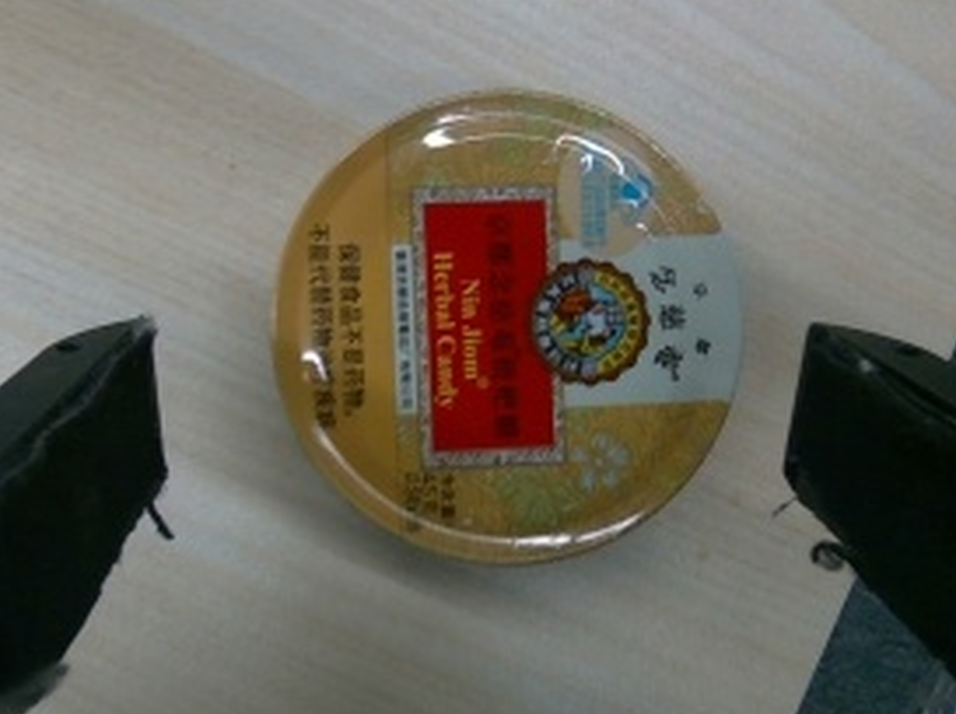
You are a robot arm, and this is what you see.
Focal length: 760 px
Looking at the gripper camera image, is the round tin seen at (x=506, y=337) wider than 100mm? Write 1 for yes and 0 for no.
0

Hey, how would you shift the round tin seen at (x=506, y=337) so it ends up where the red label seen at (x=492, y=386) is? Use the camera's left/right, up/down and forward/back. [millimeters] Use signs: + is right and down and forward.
(-2, 7, 0)

